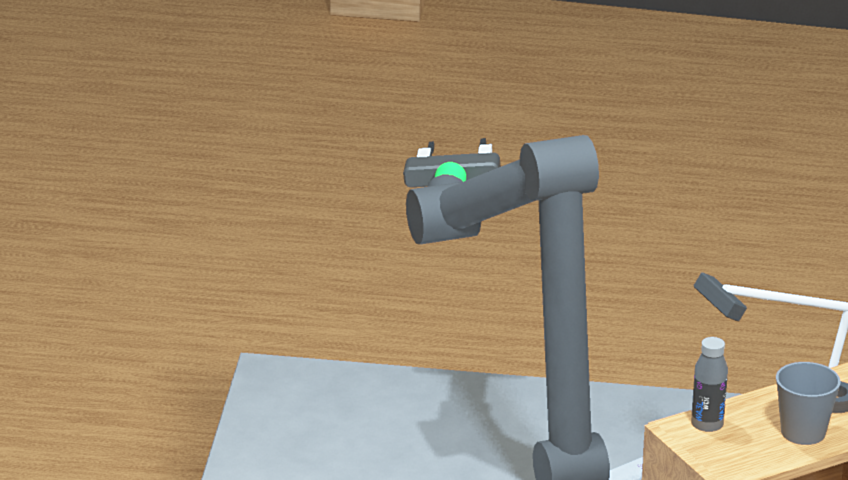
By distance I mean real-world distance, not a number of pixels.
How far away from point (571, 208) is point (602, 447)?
36.3 centimetres

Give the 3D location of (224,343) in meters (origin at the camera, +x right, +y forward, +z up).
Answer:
(-0.380, 6.850, -0.197)

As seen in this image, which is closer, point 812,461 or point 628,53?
point 812,461

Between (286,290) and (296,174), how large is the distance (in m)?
0.466

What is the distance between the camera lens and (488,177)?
5051 millimetres

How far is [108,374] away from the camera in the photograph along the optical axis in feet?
22.133

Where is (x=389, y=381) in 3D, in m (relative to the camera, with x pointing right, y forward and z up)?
(-0.053, 5.473, -0.216)

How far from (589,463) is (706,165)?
249.4cm

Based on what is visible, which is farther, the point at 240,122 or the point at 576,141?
the point at 240,122

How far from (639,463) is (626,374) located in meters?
1.577

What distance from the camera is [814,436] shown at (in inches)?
188.46

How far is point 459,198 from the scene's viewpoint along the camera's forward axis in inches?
200.40

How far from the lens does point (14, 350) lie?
681.2cm

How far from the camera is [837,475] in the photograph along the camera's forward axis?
5067 millimetres

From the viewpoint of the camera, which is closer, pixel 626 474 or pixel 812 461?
pixel 812 461

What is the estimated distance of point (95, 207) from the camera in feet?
23.920

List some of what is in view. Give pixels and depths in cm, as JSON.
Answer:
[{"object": "cup", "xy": [806, 401], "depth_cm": 474.6}]

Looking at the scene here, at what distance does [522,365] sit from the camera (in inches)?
267.95
